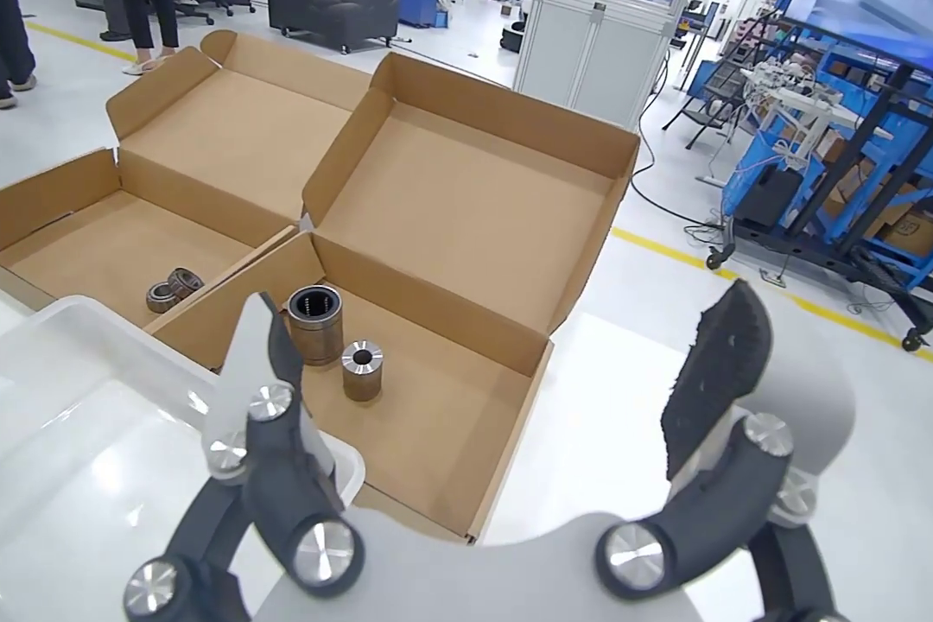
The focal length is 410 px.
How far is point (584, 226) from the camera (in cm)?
48.0
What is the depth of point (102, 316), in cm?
32.2
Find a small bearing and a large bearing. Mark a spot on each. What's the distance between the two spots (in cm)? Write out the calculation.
Small bearing: pixel (176, 280), depth ≈ 44.4 cm
Large bearing: pixel (314, 308), depth ≈ 42.9 cm
Offset across the image ≈ 16.4 cm
Depth offset = 44.4 - 42.9 = 1.5 cm
Distance = √(offset across the image² + depth offset²) = √(16.4² + 1.5²) = 16.5 cm
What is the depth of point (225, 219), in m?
0.54
